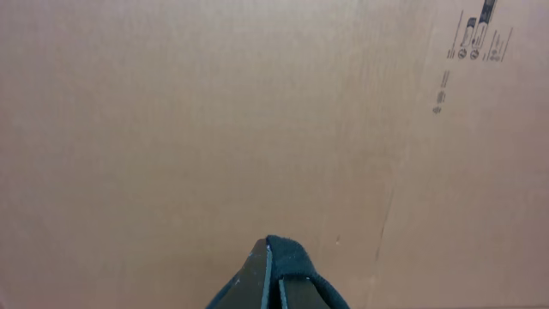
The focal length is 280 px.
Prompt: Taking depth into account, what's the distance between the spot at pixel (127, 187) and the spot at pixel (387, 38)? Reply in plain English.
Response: The estimated distance from the spot at pixel (387, 38) to the spot at pixel (127, 187) is 52.0 cm.

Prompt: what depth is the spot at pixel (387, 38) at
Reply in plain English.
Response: The estimated depth of the spot at pixel (387, 38) from the camera is 45.5 cm.

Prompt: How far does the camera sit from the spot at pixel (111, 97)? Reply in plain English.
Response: The distance between the lens and the spot at pixel (111, 97) is 44.2 cm.

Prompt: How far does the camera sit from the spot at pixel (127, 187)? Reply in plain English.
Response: Measured from the camera, the spot at pixel (127, 187) is 50.4 cm away.

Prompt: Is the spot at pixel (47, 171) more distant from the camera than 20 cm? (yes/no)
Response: yes

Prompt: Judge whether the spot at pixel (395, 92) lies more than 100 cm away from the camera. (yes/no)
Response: no

